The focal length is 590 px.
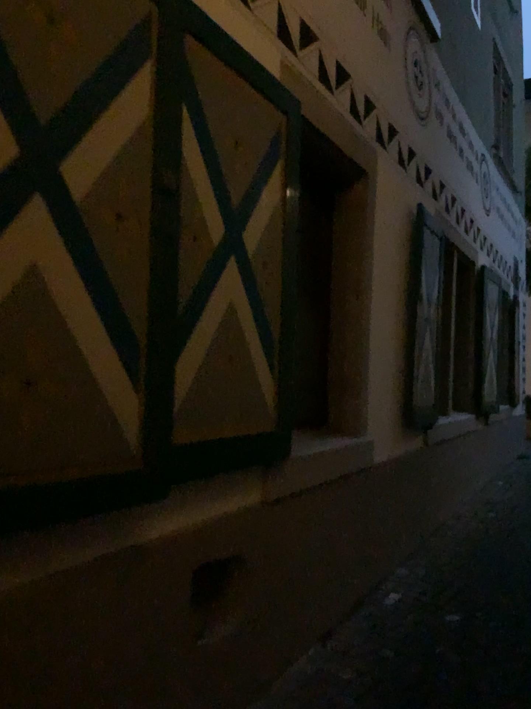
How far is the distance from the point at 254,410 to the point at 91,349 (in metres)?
0.91

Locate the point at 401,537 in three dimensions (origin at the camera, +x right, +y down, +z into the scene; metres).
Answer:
(0.92, 1.28, 3.99)

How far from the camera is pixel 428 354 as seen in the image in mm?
4449

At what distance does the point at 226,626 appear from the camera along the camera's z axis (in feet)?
7.20

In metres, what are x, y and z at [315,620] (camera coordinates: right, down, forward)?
(0.24, 1.30, 2.82)

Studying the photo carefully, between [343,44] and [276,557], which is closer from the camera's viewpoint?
[276,557]

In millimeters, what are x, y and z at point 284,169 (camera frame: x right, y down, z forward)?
(86, -743, 2480)

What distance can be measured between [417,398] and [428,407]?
28cm

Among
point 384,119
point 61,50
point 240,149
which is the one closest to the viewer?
point 61,50

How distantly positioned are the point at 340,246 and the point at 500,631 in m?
2.19

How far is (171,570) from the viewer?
74.2 inches

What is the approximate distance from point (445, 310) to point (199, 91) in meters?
3.31

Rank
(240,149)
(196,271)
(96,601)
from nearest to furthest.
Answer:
(96,601), (196,271), (240,149)

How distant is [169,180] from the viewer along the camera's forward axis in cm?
174

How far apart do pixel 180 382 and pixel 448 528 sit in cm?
356

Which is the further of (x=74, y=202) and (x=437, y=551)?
(x=437, y=551)

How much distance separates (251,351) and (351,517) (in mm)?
1425

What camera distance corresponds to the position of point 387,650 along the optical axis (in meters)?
2.72

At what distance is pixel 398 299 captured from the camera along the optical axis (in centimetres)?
390

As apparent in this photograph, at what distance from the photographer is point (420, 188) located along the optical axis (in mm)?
4371

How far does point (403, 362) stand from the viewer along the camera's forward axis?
4.05 meters

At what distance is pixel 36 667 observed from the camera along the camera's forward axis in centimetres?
142

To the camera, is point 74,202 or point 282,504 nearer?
point 74,202
